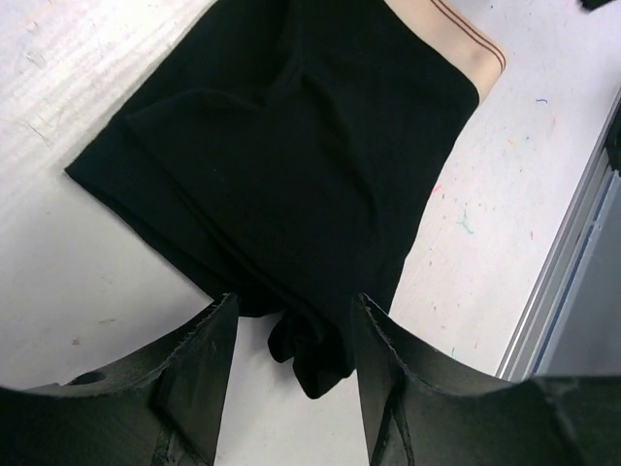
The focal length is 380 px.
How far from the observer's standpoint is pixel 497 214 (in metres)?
0.333

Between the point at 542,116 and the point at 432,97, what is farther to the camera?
the point at 542,116

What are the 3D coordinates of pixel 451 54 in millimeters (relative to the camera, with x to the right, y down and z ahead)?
(83, -112, 232)

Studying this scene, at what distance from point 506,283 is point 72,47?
36.7cm

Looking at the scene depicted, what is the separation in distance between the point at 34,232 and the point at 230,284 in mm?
80

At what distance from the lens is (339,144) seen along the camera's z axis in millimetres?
209

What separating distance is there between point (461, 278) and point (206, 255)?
21.7 cm

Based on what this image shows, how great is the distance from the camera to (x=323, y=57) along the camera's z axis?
19.9 cm

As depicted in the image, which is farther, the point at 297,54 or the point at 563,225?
the point at 563,225

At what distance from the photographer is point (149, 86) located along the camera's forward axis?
0.152m

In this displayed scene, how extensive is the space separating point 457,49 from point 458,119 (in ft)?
0.140

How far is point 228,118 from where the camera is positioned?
6.79 inches

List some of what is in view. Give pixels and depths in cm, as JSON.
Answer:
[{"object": "small black cloth underwear", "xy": [291, 146], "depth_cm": 19.3}]

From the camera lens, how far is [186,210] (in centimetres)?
16.5

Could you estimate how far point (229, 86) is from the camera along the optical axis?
0.170 m

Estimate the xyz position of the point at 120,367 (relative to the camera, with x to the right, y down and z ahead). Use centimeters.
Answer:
(-4.1, 2.8, 7.9)

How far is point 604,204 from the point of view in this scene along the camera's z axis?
488mm

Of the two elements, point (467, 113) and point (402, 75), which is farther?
point (467, 113)
